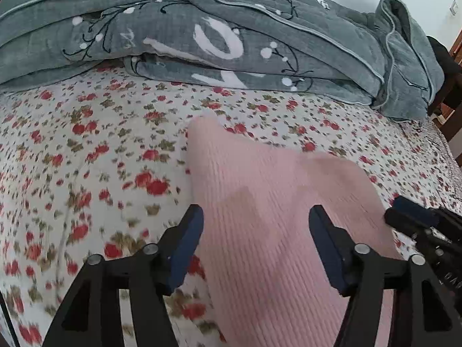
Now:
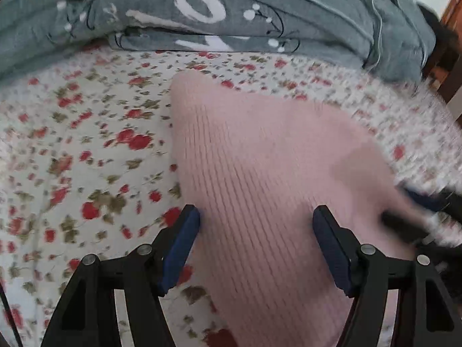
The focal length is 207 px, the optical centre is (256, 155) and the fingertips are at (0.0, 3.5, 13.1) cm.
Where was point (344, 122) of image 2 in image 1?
[346, 172]
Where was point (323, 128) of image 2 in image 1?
[327, 180]
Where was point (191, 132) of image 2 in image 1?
[207, 183]
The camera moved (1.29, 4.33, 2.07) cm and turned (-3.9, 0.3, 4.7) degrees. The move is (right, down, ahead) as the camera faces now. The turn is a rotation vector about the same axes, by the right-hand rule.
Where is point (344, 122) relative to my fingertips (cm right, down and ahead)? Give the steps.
In image 1: (346, 172)
Lens distortion: too large to triangulate
Estimated depth ≈ 22.4 cm
Right of the camera ≈ 10.3 cm
Down from the camera ≈ -3.9 cm
From the fingertips = (right, down, depth) - fingertips = (10.3, -3.9, 22.4) - (0.0, 3.5, 13.1) = (10.3, -7.4, 9.3) cm
Between the fingers? no
